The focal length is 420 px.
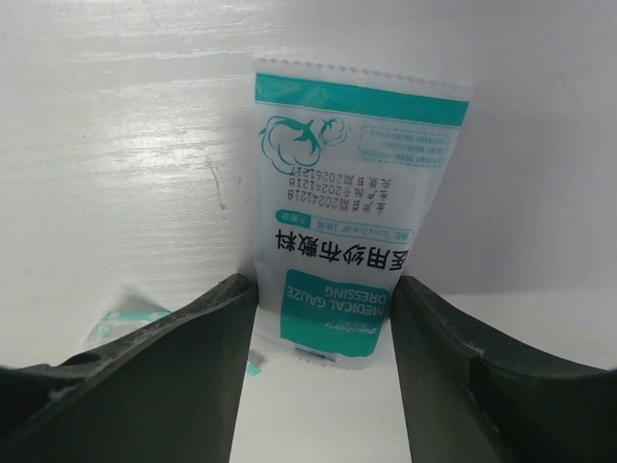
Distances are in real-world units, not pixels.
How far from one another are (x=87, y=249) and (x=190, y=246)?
3.6 centimetres

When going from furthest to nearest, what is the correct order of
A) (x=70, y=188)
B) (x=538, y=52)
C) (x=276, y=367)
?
(x=276, y=367)
(x=70, y=188)
(x=538, y=52)

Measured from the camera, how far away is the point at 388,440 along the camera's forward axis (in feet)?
0.659

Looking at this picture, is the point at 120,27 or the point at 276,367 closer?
the point at 120,27

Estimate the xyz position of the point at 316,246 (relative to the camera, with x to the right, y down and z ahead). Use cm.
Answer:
(0.3, 0.5, 13.1)

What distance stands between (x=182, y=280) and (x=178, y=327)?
63 mm

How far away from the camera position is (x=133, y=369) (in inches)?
2.51

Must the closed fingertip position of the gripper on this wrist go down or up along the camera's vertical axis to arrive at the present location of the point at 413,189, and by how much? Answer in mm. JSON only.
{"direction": "up", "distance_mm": 30}

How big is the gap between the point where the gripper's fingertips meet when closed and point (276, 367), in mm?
50

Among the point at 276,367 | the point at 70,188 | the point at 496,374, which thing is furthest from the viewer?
the point at 276,367

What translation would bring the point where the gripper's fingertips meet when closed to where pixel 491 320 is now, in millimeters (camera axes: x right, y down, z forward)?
(66, 17, 8)

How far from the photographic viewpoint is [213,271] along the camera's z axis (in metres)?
0.149

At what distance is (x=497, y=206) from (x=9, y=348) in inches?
7.75

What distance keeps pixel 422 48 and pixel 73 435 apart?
0.357ft

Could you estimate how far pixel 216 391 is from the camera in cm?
10.1

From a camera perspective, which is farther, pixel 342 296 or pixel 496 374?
pixel 342 296

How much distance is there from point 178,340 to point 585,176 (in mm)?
125

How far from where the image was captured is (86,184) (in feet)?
0.435

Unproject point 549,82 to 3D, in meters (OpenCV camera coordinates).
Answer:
(0.066, -0.041, 0.110)

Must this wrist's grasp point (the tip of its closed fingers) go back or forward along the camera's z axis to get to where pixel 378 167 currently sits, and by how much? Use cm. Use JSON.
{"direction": "back", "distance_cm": 3.2}

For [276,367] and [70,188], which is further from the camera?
[276,367]

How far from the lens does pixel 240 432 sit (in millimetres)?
200

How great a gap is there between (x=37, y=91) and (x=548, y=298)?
180 mm

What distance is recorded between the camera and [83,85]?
0.382 ft

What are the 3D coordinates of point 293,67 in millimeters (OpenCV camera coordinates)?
(-4, -44, 110)

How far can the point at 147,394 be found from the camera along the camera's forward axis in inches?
2.53

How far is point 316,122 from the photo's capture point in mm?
114
